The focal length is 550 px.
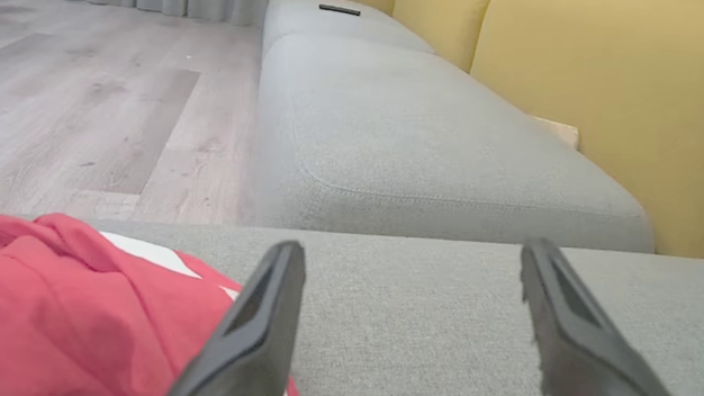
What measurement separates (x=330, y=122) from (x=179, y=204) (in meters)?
0.570

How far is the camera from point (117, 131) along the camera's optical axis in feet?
5.306

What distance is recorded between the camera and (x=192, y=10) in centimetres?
357.4

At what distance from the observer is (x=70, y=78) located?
6.529ft

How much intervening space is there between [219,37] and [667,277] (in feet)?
9.777

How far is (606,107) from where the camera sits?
100.1 cm

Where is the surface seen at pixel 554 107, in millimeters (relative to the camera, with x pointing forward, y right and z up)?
(1191, 453, 203)

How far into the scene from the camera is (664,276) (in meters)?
0.505

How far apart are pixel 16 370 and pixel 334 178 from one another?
553mm

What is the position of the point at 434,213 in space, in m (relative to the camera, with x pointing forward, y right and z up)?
(0.702, 0.107, -0.020)

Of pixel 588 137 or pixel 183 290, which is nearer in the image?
pixel 183 290

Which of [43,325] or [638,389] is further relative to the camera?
[43,325]

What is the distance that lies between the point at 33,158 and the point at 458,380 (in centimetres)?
135.6

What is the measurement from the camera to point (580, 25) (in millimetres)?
1134

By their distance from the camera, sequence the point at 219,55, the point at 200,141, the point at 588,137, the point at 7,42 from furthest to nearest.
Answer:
the point at 219,55
the point at 7,42
the point at 200,141
the point at 588,137

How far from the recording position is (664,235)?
0.820 meters

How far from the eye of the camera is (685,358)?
1.198ft

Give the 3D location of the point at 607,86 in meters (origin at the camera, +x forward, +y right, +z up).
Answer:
(1.011, 0.490, 0.215)

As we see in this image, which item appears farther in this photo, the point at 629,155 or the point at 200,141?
the point at 200,141

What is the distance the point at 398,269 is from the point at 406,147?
1.210ft

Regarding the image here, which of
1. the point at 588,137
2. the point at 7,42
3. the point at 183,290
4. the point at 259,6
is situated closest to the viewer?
the point at 183,290

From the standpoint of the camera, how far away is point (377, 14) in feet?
7.560

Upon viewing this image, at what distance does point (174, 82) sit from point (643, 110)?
1.748 meters
